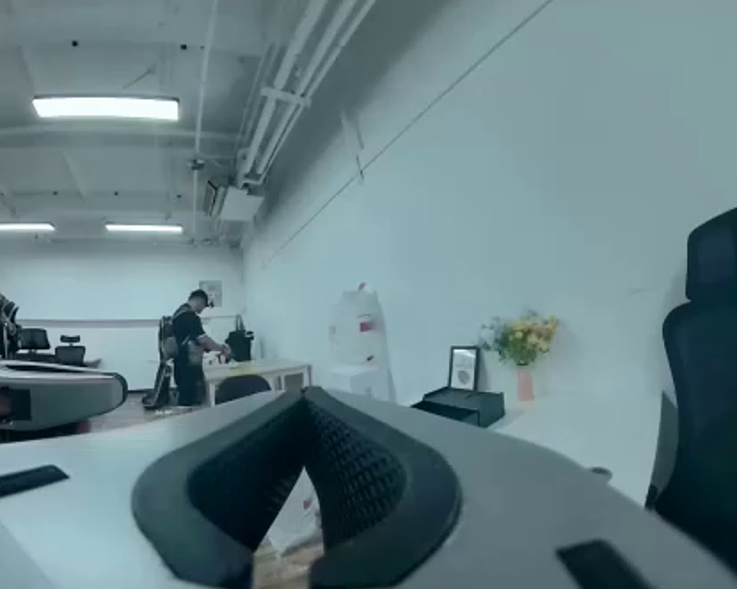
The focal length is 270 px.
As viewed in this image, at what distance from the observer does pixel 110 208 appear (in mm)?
2862

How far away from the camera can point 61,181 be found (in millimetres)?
2078

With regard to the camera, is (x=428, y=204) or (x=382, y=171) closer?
(x=428, y=204)

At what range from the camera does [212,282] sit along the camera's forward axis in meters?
4.711

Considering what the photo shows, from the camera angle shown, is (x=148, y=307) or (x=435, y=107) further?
(x=148, y=307)

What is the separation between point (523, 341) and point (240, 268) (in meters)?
5.278

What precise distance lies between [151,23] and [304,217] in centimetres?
230.2

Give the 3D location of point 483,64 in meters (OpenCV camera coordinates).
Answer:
(0.585, -0.989, 0.950)

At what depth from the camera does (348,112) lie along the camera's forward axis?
71.75 inches

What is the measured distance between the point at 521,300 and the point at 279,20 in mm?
2331

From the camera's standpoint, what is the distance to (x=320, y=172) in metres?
2.279

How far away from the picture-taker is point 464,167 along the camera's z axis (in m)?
1.162

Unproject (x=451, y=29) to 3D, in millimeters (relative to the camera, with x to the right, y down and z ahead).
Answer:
(523, -1314, 1006)

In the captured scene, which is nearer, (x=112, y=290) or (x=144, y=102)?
(x=144, y=102)

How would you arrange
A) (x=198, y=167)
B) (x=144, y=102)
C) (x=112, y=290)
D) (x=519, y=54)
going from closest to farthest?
(x=519, y=54) → (x=144, y=102) → (x=198, y=167) → (x=112, y=290)

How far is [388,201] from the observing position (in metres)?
1.605

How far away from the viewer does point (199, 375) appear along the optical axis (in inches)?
90.21

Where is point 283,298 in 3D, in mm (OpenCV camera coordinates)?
(-1040, 71, 3206)

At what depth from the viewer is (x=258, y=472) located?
0.074 m

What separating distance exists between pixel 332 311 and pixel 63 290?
211.30 inches

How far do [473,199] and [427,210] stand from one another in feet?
0.907

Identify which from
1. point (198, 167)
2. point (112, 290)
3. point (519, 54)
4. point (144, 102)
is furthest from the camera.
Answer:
point (112, 290)

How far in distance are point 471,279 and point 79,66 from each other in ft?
11.928
